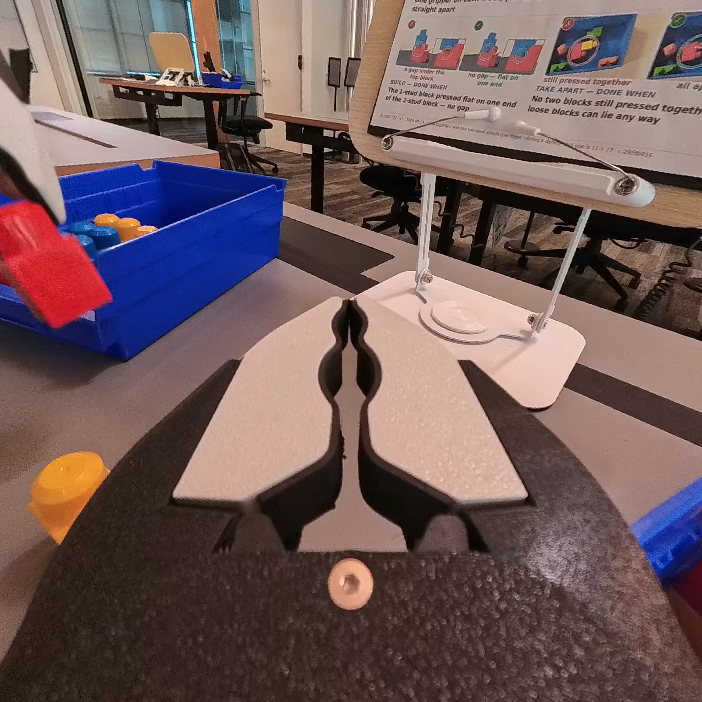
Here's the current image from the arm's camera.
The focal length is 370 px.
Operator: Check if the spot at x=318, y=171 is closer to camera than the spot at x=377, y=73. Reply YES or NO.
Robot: NO
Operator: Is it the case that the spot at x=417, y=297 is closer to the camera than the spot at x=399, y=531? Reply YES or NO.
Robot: NO
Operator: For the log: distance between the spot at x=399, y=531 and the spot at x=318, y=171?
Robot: About 262.8 cm
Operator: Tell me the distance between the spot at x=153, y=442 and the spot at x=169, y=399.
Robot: About 23.3 cm
